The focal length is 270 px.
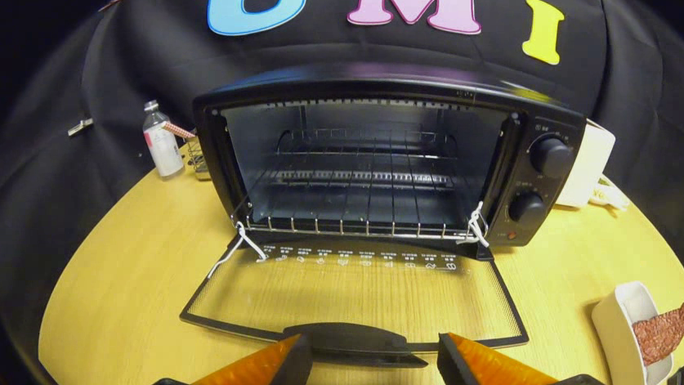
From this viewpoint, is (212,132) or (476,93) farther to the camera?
(212,132)

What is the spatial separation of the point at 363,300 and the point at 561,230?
301mm

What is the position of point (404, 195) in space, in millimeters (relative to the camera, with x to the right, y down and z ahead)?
(78, 4, 334)

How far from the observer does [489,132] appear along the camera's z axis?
0.213 m

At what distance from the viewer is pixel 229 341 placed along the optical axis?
193 mm

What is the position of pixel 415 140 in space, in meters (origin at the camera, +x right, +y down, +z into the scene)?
(0.123, -0.106, 0.440)

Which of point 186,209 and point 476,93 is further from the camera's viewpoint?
point 186,209

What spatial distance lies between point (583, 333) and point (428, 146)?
0.383 m

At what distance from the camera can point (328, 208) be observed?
31.8cm

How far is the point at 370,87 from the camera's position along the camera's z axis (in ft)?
0.569

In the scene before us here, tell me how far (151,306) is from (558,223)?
21.93 inches

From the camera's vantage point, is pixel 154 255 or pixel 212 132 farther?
pixel 154 255

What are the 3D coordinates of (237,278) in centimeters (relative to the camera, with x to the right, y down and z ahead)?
(-11.6, 10.1, 25.9)

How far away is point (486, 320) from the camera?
189 millimetres

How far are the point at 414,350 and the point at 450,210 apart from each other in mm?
192

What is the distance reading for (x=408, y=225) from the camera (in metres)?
0.236

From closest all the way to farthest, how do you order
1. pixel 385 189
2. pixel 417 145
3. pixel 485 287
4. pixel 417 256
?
pixel 485 287 → pixel 417 256 → pixel 385 189 → pixel 417 145

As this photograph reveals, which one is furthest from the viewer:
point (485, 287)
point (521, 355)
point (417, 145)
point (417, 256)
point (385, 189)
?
point (417, 145)

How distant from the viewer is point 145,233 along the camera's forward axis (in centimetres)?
34.5

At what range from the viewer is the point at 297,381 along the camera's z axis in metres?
0.096

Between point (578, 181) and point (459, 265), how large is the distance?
264mm

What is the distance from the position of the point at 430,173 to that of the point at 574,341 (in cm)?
30.7

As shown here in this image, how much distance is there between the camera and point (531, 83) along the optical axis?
0.594 metres
